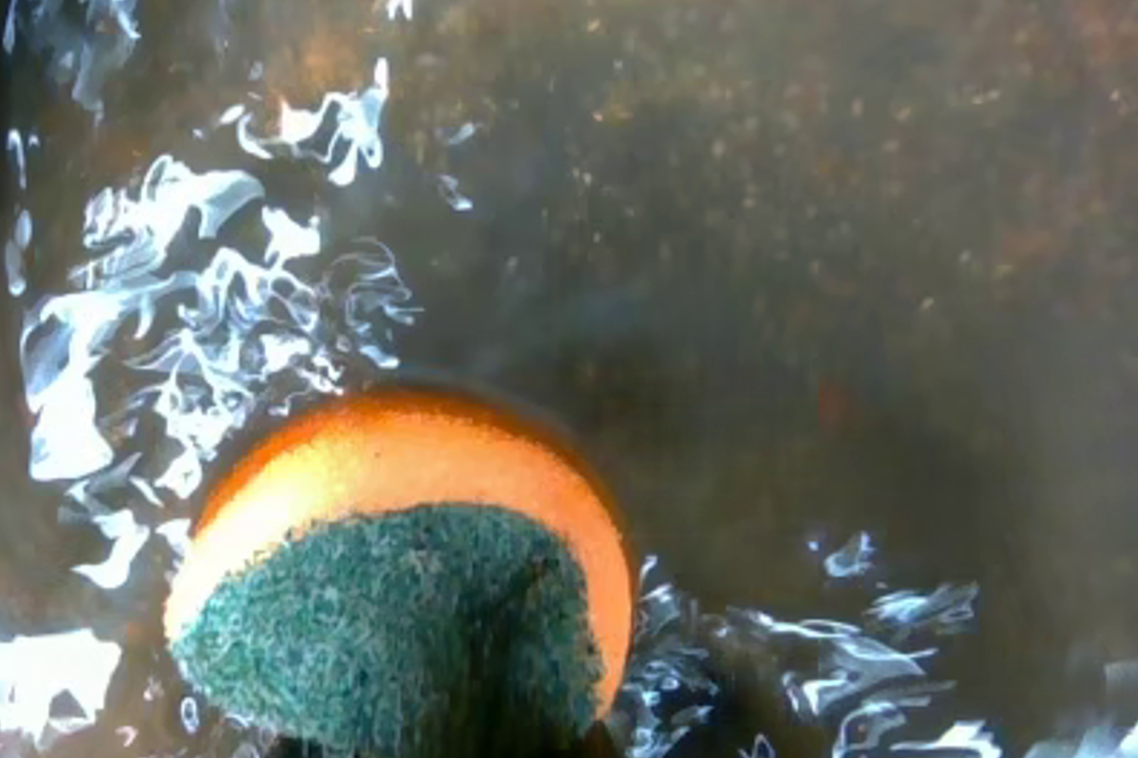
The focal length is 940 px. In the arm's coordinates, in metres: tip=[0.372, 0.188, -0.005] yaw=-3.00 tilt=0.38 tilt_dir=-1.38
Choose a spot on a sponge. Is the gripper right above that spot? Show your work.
Sponge: at (390, 598)
Spot straight below the gripper: (439, 645)
Gap right in the picture ≈ -0.004 m
Gap up in the picture ≈ 0.012 m
Picture right, in the arm's axes = (cos(yaw), sin(yaw)) = (cos(-3.00), sin(-3.00)) = (-0.990, -0.141)
Picture up, in the arm's axes = (-sin(yaw), cos(yaw)) = (0.141, -0.990)
Move = gap right × picture right + gap up × picture up = -0.004 × (-0.990, -0.141) + 0.012 × (0.141, -0.990) = (0.006, -0.011) m
Target = tip + move = (0.372, 0.188) + (0.006, -0.011) = (0.378, 0.177) m
Distance to move = √(0.006² + (-0.011)²) = 0.013 m
Lined up (within 0.02 m)? 0.013 < 0.02, so yes
